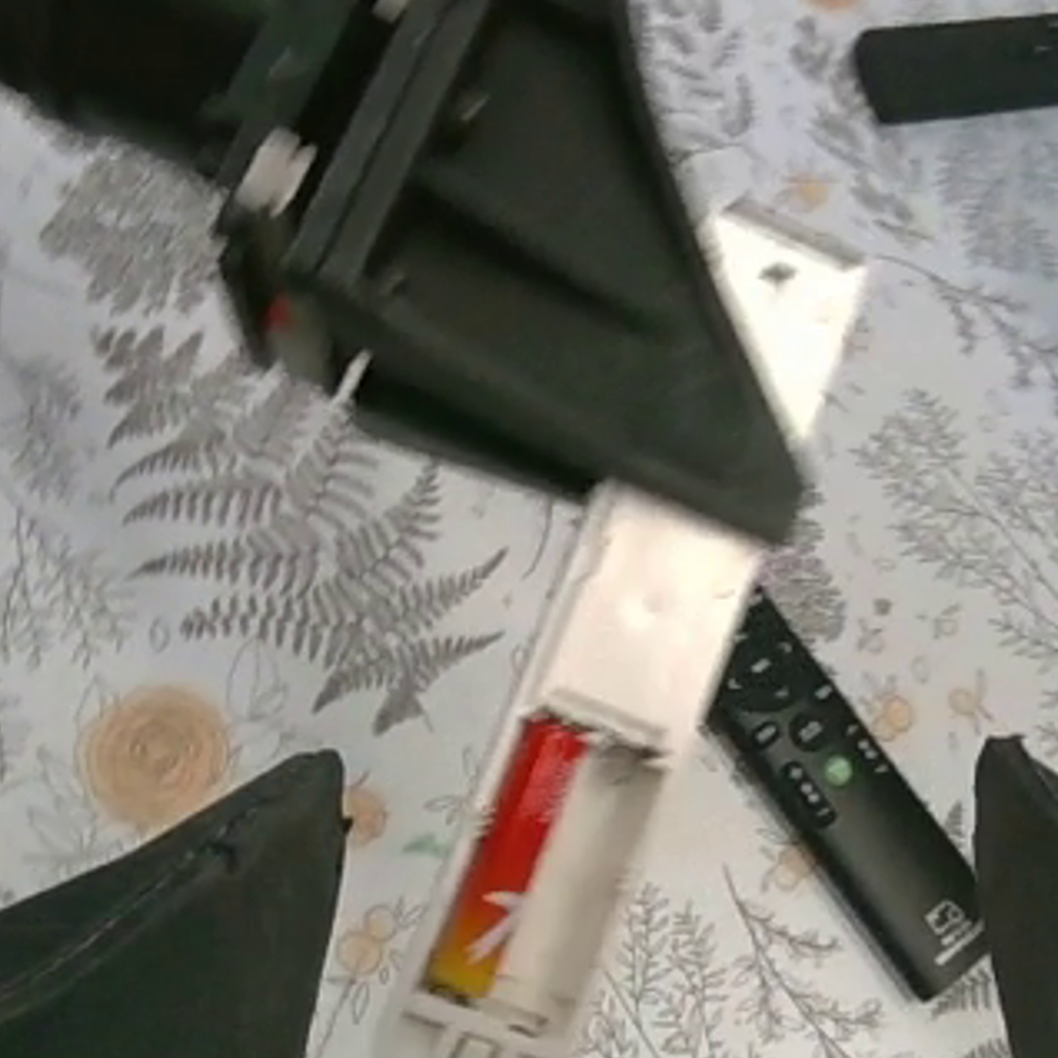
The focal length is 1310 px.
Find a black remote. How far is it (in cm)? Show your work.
Position in the image: (783, 716)
Endpoints: (797, 831), (888, 763)
Size in the image = √((888 - 797)² + (831 - 763)²) = 114 px
True size ≈ 3.6 cm
Distance = focal length × true size / size in the image = 1310 × 3.6 / 114 = 41.4 cm
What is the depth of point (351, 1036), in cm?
35.8
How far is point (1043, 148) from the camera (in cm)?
52.7
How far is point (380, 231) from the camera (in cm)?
17.9
